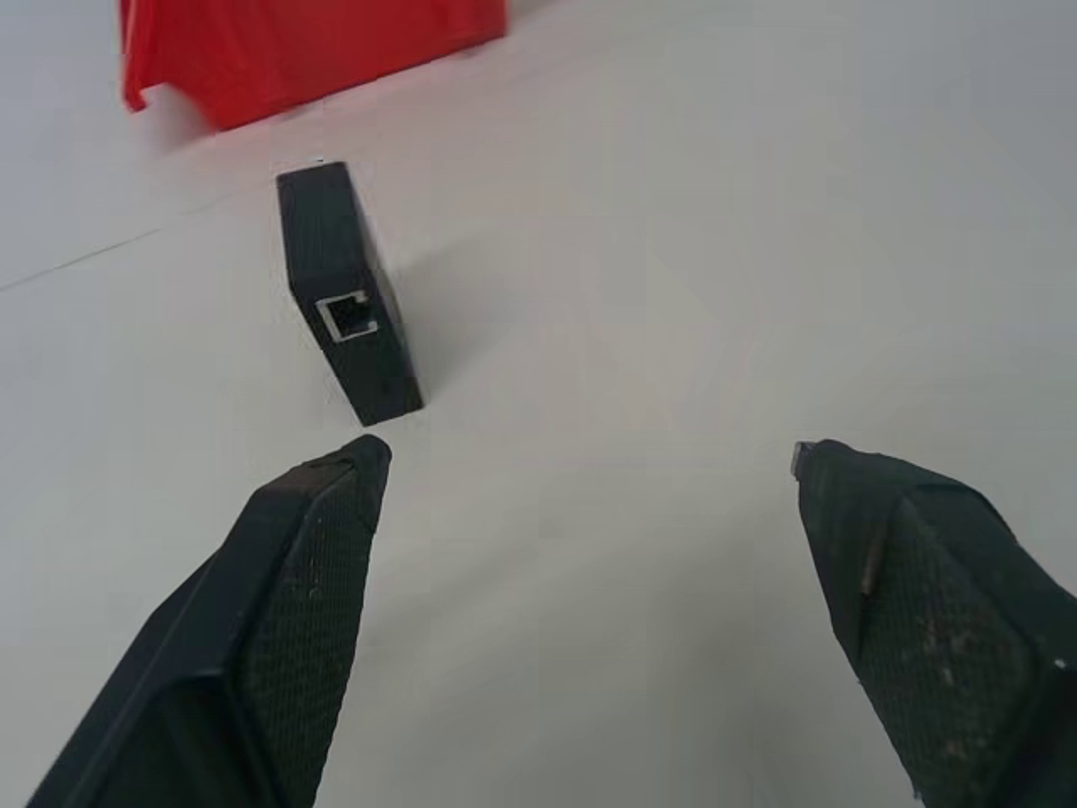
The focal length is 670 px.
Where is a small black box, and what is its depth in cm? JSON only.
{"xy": [339, 281], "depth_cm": 15.4}
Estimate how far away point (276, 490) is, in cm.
7.7
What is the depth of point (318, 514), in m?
0.073
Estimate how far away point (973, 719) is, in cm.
6.1
